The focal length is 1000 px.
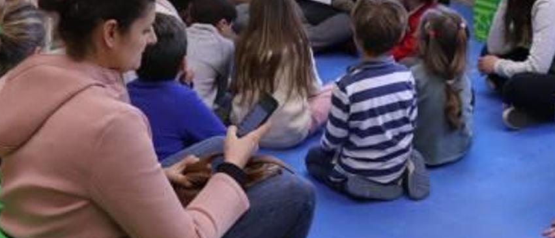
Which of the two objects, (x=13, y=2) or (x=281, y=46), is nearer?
(x=281, y=46)

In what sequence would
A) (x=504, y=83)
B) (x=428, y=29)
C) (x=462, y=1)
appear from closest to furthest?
1. (x=428, y=29)
2. (x=504, y=83)
3. (x=462, y=1)

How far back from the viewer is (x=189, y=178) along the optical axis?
85.9 inches

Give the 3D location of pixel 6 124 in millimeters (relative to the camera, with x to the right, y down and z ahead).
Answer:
(-491, 10, 1838)

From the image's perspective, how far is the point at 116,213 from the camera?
71.4 inches

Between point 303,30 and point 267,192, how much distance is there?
1.61m

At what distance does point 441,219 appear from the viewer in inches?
130

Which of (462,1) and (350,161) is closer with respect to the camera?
(350,161)

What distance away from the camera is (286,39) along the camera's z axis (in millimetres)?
3738

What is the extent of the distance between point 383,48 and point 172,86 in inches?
29.4

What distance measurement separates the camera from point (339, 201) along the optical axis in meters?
3.44

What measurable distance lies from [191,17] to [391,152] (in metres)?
1.10

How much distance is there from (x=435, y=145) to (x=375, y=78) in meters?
0.50

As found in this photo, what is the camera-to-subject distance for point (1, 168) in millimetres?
1934

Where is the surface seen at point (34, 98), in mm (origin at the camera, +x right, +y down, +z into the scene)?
(-440, -37, 1830)

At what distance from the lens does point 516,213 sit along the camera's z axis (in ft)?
10.9

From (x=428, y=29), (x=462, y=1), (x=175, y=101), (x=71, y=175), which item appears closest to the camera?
(x=71, y=175)

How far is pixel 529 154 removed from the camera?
380 centimetres

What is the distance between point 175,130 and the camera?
3034mm

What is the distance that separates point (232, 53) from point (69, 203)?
2.16 m

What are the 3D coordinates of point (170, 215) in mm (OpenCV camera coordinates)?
(-195, 175, 1834)

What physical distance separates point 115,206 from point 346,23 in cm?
315

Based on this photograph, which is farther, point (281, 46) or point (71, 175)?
point (281, 46)
